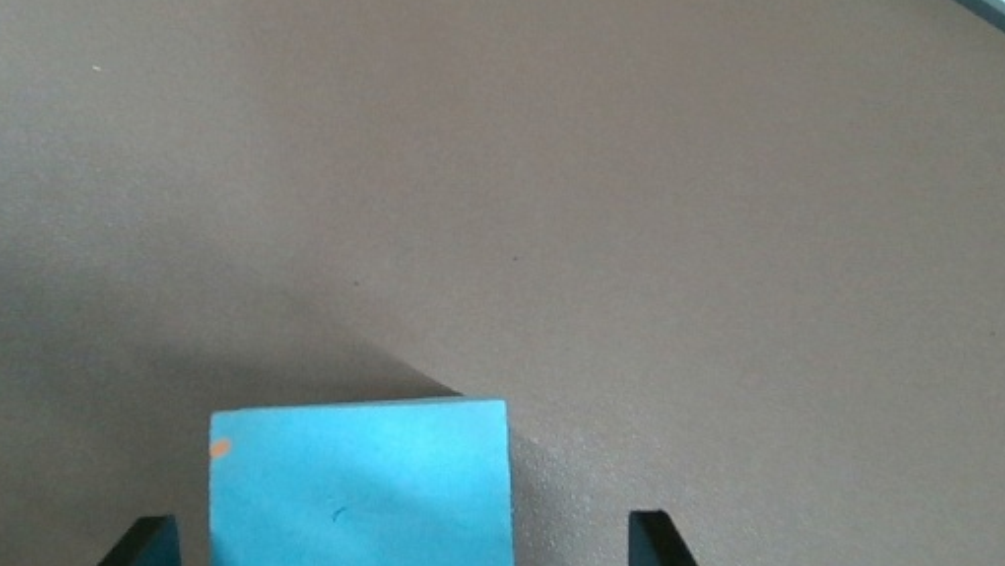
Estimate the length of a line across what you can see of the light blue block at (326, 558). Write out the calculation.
Physical span ≈ 6.0 cm
Edges: (214, 565), (511, 549)
Span in the image = sqrt((511 - 214)^2 + (565 - 549)^2) = 297 px
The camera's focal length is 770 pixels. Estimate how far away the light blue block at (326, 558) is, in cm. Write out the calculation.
Depth = focal length * physical span / span in the image = 770 * 6.0 / 297 = 15.6 cm
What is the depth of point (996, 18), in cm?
27.0
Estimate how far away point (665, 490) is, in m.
0.221
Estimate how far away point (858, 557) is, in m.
0.224
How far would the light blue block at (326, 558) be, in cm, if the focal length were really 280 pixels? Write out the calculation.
Depth = focal length * physical span / span in the image = 280 * 6.0 / 297 = 5.7 cm
